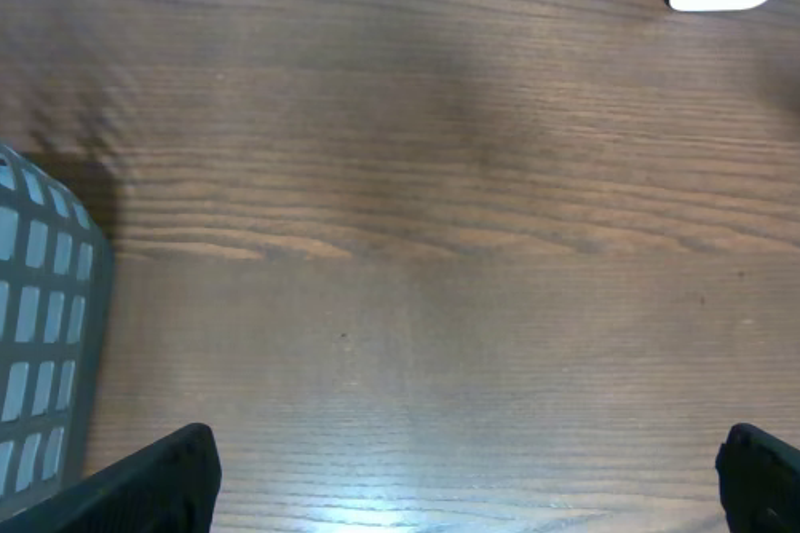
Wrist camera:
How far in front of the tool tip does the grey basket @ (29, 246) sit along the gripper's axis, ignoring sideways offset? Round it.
roughly 16 centimeters

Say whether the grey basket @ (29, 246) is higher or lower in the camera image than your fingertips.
higher

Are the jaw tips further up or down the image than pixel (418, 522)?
up

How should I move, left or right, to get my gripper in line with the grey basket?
left

